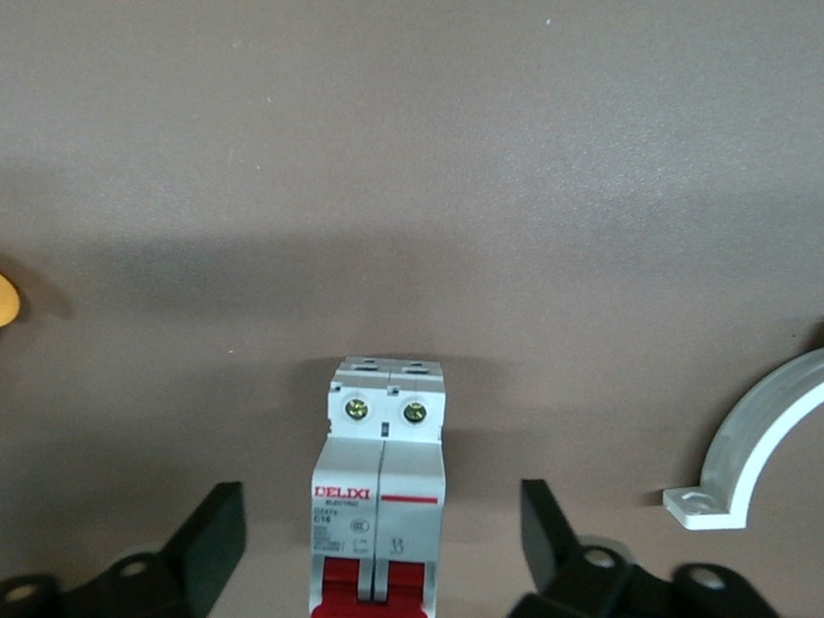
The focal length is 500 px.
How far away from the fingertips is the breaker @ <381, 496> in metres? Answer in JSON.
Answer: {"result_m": 0.032}
